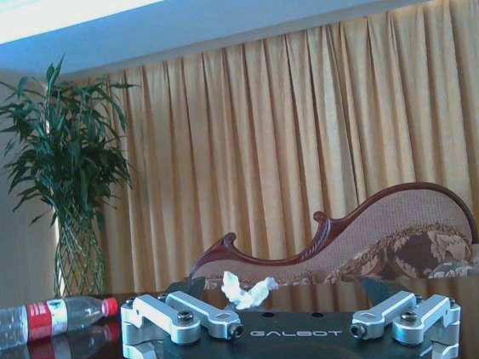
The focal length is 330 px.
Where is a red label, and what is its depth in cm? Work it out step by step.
Pixel: (38, 312)
Edge pixels: (38, 302), (40, 338)
Size in pixels = sqrt((40 - 38)^2 + (338 - 302)^2) = 36 px
True size: about 5.9 cm
Depth = focal length * true size / size in pixels = 330 * 5.9 / 36 = 54.1 cm
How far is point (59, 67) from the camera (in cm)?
203.4
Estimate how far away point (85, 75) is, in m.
2.888
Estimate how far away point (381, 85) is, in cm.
243.9
